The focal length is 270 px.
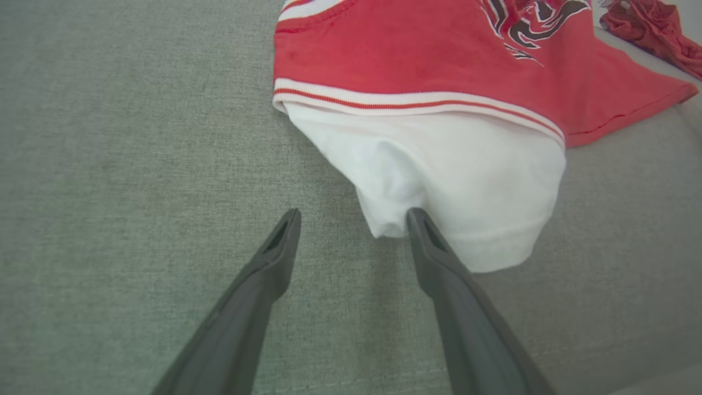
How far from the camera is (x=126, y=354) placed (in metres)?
0.090

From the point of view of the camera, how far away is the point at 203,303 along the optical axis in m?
0.100

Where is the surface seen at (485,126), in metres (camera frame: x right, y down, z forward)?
(0.069, -0.042, 0.134)

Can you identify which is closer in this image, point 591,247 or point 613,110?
point 591,247

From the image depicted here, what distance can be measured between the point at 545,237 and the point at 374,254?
0.092m

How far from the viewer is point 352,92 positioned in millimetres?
140

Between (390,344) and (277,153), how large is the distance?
10.0cm

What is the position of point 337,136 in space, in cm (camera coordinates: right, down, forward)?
(-0.7, -3.5, 12.8)

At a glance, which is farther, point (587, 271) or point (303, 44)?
point (303, 44)

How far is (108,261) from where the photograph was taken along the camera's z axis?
9.9cm

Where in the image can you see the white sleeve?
(449, 181)

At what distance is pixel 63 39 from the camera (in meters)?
0.138

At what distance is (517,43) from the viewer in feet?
0.573

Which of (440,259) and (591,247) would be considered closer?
(440,259)

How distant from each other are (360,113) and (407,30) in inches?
2.81

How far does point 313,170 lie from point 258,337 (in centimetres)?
7.8

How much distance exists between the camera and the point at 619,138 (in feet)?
0.632

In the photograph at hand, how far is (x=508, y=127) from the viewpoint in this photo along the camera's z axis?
137 millimetres
